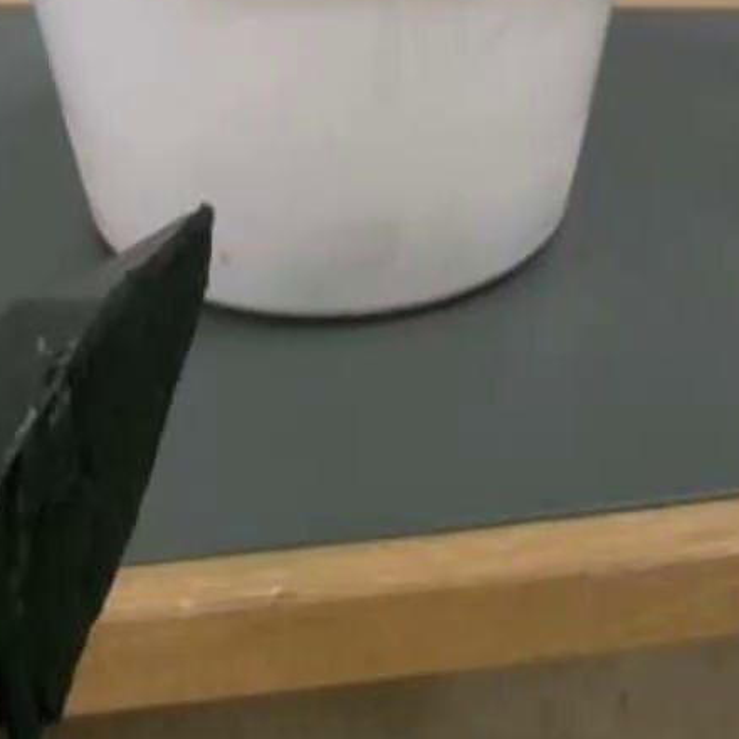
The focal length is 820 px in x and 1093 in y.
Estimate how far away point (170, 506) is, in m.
0.204
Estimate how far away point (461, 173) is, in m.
0.261
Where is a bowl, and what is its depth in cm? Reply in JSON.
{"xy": [316, 56], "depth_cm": 22.6}
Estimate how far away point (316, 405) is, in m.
0.237
